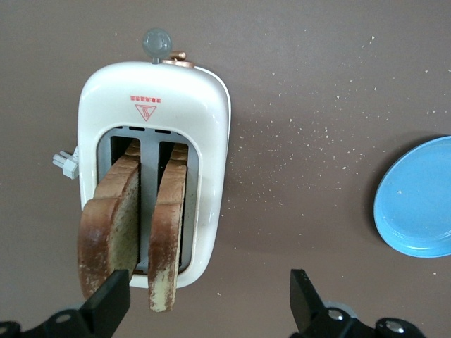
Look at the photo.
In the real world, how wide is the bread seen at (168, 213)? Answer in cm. around 2.0 cm
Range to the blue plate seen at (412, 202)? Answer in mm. around 419 mm
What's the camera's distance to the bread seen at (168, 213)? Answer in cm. around 18.3 cm
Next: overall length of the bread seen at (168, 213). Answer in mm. around 136 mm
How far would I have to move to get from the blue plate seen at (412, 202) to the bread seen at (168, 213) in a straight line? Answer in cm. around 40.3 cm
